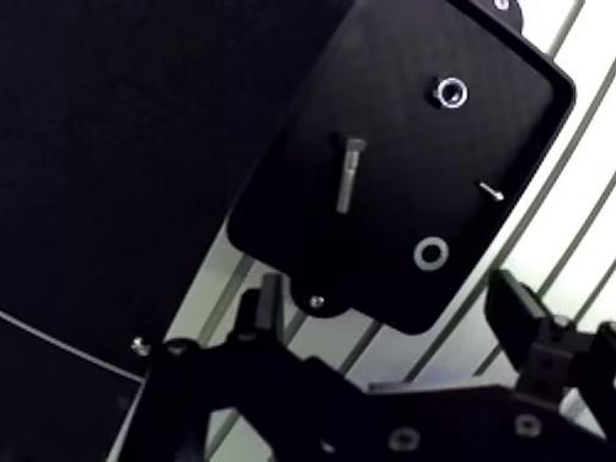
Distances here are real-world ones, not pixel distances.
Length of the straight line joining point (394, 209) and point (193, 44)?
104.3 centimetres
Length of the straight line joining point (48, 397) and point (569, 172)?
180.5 centimetres
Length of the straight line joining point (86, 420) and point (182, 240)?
86.0 centimetres
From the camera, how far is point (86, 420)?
153.8 centimetres
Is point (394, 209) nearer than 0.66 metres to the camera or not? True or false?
true
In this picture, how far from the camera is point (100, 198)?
127.6 centimetres
